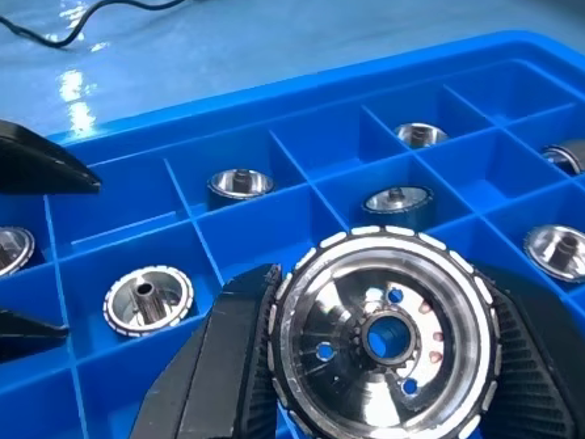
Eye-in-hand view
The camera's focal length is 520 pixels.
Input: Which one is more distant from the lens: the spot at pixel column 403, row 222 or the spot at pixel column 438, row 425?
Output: That would be the spot at pixel column 403, row 222.
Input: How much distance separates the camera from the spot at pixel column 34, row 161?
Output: 163 mm.
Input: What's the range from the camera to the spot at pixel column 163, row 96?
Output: About 392 mm.
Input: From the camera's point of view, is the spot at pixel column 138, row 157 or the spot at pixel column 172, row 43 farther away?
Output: Probably the spot at pixel column 172, row 43.
